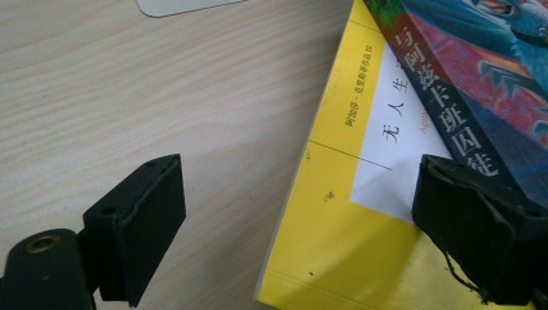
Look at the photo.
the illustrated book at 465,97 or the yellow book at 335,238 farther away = The illustrated book
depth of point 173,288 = 12 cm
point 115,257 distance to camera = 6 cm
